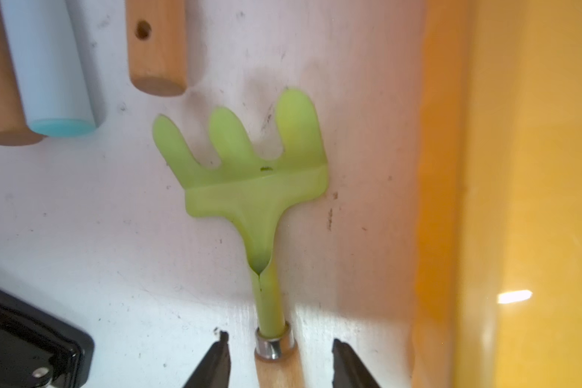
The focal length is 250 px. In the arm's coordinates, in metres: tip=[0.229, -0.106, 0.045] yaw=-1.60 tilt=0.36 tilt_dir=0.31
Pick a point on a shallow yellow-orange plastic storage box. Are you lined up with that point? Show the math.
Shallow yellow-orange plastic storage box: at (523, 367)
Spot straight below the gripper: (284, 320)
Gap right in the image ≈ 0.115 m
Gap up in the image ≈ -0.022 m
Image right, in the arm's axes = (cos(yaw), sin(yaw)) = (cos(-1.60), sin(-1.60)) = (-0.029, -1.000)
Image up, in the arm's axes = (-sin(yaw), cos(yaw)) = (1.000, -0.029)
Move = gap right × image right + gap up × image up = 0.115 × (-0.029, -1.000) + (-0.022) × (1.000, -0.029) = (-0.025, -0.114) m
Target = tip + move = (0.229, -0.106) + (-0.025, -0.114) = (0.204, -0.220) m
Distance to move = √((-0.025)² + (-0.114)²) = 0.117 m
Lined up (within 0.02 m)? 0.117 ≥ 0.02, so no
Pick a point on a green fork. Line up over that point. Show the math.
Green fork: at (246, 190)
Spot straight below the gripper: (284, 320)
Gap right in the image ≈ -0.018 m
Gap up in the image ≈ 0.059 m
Image right, in the arm's axes = (cos(yaw), sin(yaw)) = (cos(-1.60), sin(-1.60)) = (-0.029, -1.000)
Image up, in the arm's axes = (-sin(yaw), cos(yaw)) = (1.000, -0.029)
Move = gap right × image right + gap up × image up = -0.018 × (-0.029, -1.000) + 0.059 × (1.000, -0.029) = (0.060, 0.016) m
Target = tip + move = (0.229, -0.106) + (0.060, 0.016) = (0.289, -0.090) m
Distance to move = √(0.060² + 0.016²) = 0.062 m
Already lined up (within 0.02 m)? 0.062 ≥ 0.02, so no
